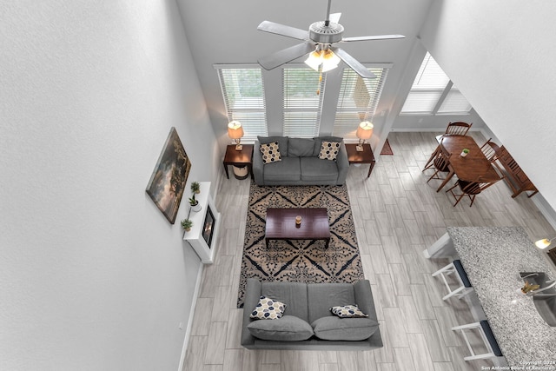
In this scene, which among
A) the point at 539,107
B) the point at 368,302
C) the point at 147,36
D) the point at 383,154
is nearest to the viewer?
the point at 539,107

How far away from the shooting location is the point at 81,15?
1.96 metres

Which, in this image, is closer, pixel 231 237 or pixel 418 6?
pixel 418 6

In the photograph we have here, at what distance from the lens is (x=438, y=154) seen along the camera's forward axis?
18.8 ft

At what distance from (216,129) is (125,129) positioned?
135 inches

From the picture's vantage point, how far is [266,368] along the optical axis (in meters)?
3.61

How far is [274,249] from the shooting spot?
4.79m

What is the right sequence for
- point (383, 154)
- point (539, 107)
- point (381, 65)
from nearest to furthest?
point (539, 107) < point (381, 65) < point (383, 154)

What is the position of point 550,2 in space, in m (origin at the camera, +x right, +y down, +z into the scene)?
(2.28, -1.54, 2.22)

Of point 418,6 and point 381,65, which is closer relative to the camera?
point 418,6

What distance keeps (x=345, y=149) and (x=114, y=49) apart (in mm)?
4434

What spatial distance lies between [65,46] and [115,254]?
1591 mm

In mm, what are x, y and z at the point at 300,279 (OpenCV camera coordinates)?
(371, 1572, 4434)

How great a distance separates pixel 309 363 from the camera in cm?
365

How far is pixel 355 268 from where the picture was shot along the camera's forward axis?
14.9 ft

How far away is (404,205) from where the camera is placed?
17.8 ft

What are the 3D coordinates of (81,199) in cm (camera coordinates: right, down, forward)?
(-141, 10, 189)

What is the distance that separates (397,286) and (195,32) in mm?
5198

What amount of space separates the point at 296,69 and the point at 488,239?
4.02 metres

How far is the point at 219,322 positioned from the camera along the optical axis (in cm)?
400

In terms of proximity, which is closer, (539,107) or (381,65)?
(539,107)

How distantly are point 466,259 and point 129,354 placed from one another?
13.6ft

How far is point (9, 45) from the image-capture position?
4.69ft
